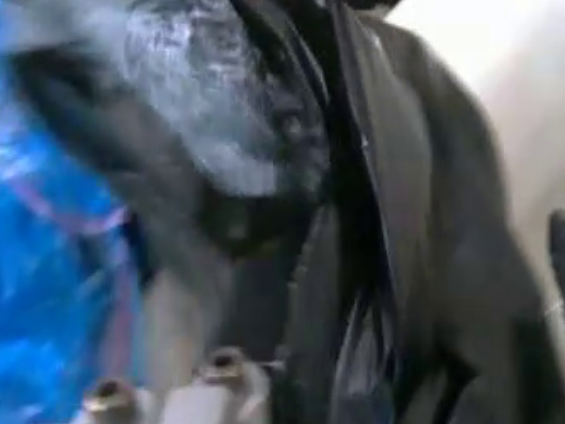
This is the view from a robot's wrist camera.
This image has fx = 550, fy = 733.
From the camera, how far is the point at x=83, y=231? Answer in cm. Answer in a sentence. Looking through the camera, the point at x=83, y=231 is about 61.6 cm away.
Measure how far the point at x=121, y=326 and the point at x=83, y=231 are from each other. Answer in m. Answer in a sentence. As the crow flies, the point at x=121, y=326 to the point at x=83, y=231 is 0.084 m.
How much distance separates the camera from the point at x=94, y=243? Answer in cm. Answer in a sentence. The point at x=94, y=243 lies at roughly 62.3 cm from the camera.
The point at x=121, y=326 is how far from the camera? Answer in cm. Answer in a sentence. From the lens, the point at x=121, y=326 is about 62.3 cm away.
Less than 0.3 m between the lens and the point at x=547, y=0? Yes
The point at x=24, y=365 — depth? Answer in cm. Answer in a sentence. Measured from the camera, the point at x=24, y=365 is 60.7 cm away.
